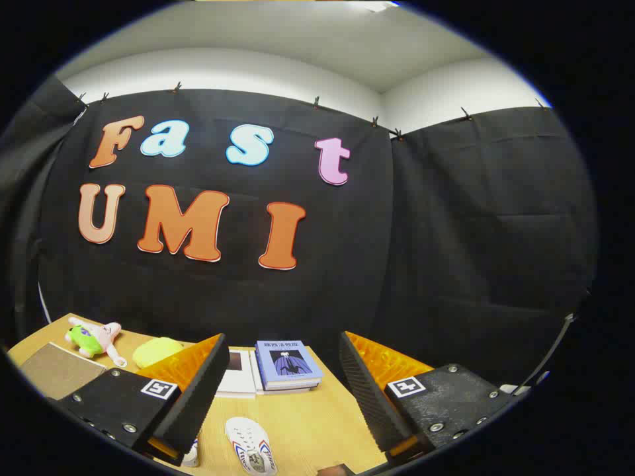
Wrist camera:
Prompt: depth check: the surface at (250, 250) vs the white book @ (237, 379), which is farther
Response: The surface at (250, 250)

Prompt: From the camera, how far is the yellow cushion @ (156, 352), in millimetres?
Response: 376 millimetres

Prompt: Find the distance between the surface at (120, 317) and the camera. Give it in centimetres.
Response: 57.9 centimetres

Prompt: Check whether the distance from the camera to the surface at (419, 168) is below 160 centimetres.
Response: Yes

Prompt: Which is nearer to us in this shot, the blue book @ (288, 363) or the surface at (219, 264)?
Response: The blue book @ (288, 363)

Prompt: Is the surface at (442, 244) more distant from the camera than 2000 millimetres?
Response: No

